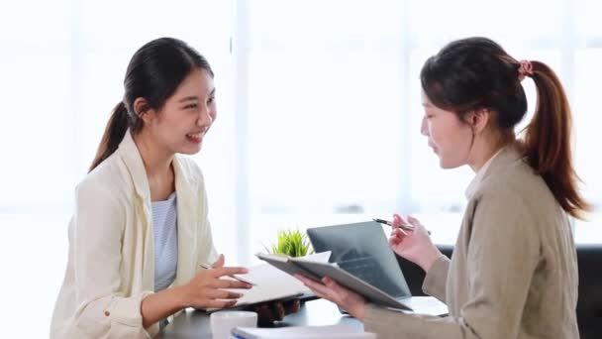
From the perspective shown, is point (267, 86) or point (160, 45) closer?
point (160, 45)

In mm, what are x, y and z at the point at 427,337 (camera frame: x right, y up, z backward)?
(246, -327, -3029)

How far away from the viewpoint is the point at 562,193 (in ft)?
10.3

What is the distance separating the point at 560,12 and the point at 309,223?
4.92 ft

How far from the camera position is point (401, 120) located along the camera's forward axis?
710 cm

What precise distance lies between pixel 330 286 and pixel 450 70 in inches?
20.1

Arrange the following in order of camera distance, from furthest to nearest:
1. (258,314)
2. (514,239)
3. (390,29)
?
(390,29)
(258,314)
(514,239)

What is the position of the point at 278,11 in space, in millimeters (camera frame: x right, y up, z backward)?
(-101, 717, -7058)

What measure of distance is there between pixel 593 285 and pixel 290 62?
2.54 metres

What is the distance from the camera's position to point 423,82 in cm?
329

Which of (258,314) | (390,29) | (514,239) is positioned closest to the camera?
(514,239)

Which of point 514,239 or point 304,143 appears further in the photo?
point 304,143

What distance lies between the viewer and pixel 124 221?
3897 mm

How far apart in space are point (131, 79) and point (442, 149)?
1.18 m

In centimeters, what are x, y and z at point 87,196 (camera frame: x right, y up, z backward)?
(-53, -7, -384)

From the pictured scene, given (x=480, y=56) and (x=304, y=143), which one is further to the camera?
(x=304, y=143)

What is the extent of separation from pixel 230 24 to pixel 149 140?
113 inches

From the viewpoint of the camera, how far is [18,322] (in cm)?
726

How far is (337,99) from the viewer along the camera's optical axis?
7.12 m

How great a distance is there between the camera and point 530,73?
3172 millimetres

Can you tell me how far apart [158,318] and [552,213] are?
43.0 inches

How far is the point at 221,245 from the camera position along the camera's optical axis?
7.19 meters

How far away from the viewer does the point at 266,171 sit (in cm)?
714
